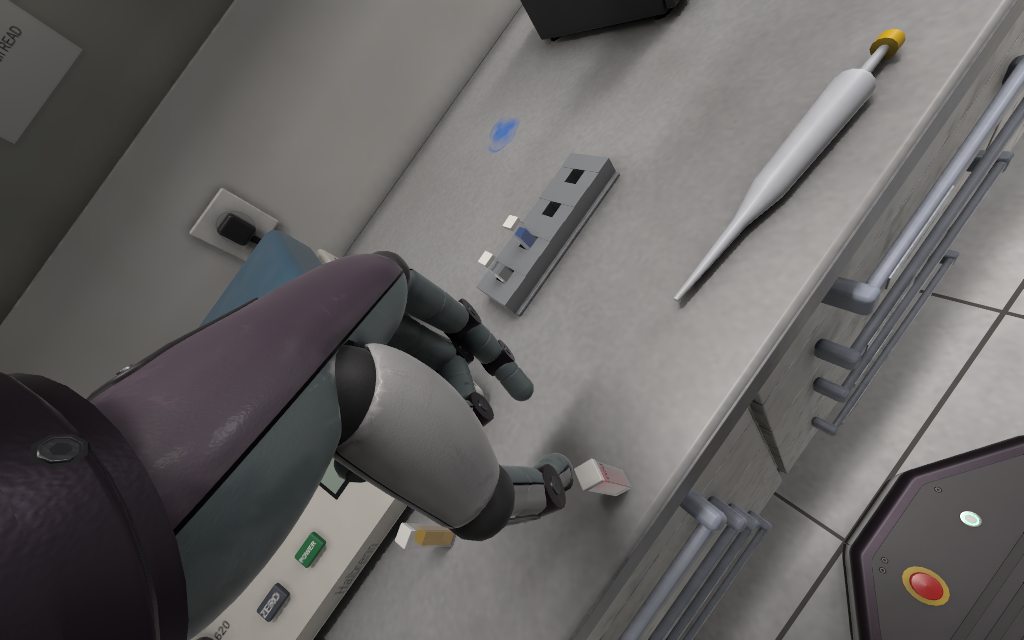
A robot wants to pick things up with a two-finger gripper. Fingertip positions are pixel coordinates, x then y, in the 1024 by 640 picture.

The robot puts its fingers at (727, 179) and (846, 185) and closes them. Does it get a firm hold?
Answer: Yes

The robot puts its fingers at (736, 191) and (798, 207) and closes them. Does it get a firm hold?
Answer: Yes

